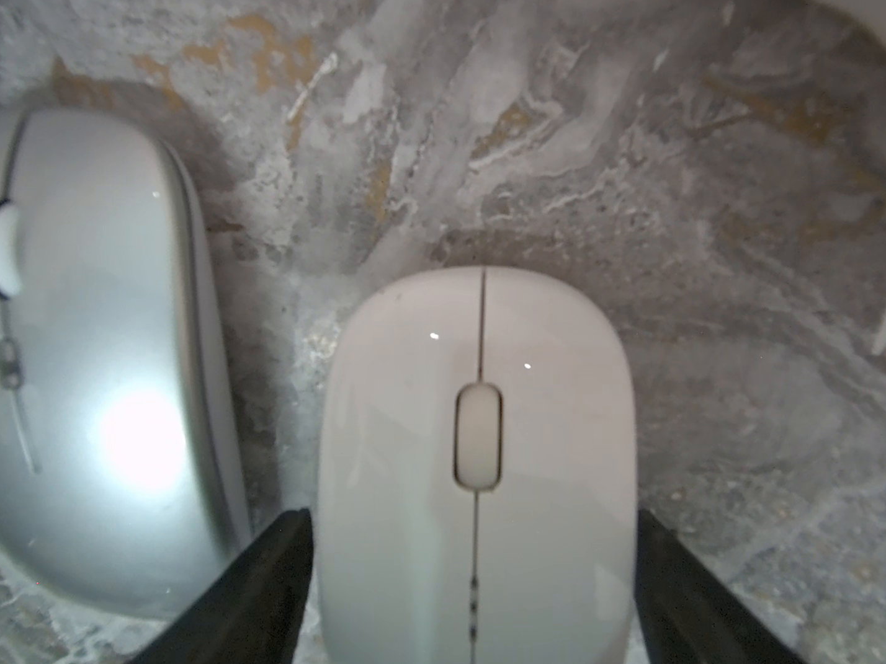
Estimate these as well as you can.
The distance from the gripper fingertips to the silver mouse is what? around 8.6 cm
